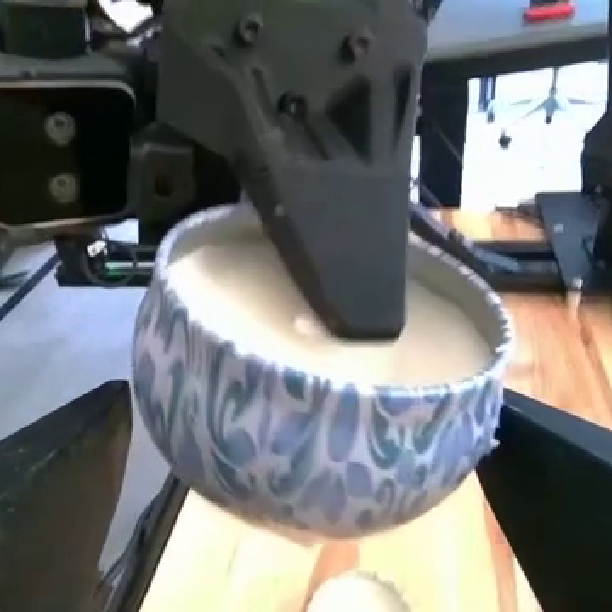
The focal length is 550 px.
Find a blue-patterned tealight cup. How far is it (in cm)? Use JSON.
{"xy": [317, 400], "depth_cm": 7.6}
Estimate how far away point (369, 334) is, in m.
0.100
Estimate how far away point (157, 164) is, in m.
0.144
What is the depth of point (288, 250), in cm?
10.8
